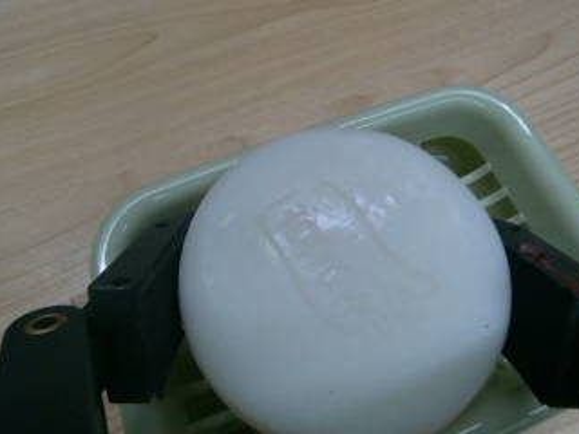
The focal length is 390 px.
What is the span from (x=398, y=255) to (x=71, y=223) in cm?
11.1

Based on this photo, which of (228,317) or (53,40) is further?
(53,40)

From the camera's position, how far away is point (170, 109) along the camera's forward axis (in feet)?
0.48

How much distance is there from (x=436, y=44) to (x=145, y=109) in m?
0.12

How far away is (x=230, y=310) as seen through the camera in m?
0.07

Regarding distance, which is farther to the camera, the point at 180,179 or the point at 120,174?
the point at 120,174

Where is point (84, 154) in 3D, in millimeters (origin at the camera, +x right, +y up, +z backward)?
(-73, 22, -140)

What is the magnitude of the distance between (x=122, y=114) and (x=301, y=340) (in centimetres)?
12.0

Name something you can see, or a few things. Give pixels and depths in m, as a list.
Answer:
- pale green soap dish (491, 147): 0.112 m

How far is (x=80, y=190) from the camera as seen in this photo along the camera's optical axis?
0.14 metres

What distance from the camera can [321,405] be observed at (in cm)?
6.1

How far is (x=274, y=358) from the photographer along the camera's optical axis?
0.06 m

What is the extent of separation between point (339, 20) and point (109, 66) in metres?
0.10

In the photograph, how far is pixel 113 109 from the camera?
14.7 cm

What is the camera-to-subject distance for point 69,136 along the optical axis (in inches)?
5.64

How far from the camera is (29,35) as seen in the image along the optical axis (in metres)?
0.16

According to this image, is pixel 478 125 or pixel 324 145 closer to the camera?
pixel 324 145

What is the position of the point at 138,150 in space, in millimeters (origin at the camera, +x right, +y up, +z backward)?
(-54, 24, -141)
